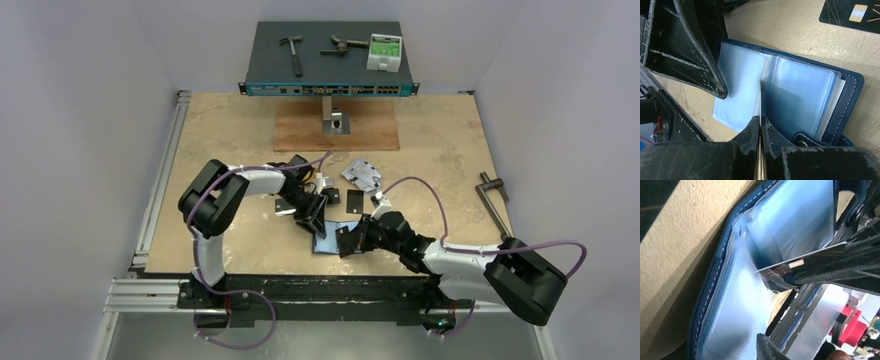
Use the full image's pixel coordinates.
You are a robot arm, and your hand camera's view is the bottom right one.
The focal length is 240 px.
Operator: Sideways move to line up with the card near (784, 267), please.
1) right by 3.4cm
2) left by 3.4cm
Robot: 1
